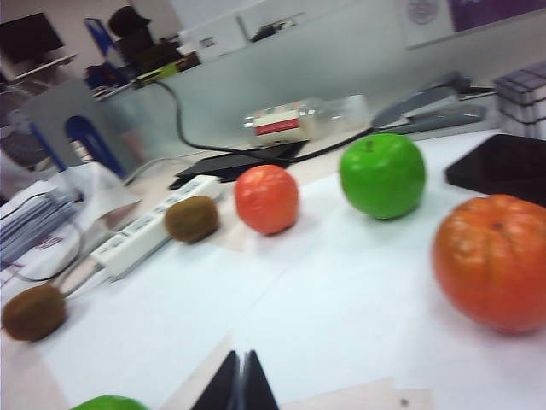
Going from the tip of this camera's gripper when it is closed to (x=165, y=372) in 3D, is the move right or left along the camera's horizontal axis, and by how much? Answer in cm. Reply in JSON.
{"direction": "left", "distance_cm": 8.6}

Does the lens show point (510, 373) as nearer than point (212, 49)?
Yes

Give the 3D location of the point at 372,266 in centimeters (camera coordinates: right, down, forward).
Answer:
(8.1, 5.4, 33.2)

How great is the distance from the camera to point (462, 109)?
47.0 centimetres

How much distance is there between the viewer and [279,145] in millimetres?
648

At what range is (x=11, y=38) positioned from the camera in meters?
3.277

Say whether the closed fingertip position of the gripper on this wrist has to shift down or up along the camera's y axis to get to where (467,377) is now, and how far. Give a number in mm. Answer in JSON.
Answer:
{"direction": "down", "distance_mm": 63}

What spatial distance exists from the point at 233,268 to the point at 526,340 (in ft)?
0.894

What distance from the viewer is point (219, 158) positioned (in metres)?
0.741

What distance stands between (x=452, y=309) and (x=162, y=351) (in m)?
0.248

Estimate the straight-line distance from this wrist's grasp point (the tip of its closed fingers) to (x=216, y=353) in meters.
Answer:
0.248

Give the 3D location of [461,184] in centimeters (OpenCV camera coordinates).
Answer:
(17.3, -1.8, 36.9)

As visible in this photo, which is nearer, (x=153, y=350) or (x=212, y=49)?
(x=153, y=350)

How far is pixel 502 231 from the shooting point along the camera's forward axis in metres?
0.205

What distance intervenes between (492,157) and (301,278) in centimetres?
21.3

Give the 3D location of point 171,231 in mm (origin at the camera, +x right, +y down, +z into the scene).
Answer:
(-134, 34, 488)

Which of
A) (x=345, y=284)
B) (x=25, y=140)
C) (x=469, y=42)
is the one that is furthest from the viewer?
(x=25, y=140)

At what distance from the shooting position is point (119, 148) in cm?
92.4

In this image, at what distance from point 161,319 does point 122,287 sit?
118 millimetres

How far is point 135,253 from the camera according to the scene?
0.509 metres

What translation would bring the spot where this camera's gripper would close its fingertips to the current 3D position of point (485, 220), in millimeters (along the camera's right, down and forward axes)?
(123, -28, 119)

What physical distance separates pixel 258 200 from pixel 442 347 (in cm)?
22.1

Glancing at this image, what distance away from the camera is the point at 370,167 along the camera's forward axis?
340 mm

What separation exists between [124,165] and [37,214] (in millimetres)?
285

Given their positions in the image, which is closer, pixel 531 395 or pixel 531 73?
pixel 531 395

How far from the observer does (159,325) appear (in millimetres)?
389

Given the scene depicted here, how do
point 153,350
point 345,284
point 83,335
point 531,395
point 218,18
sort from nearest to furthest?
1. point 531,395
2. point 345,284
3. point 153,350
4. point 83,335
5. point 218,18
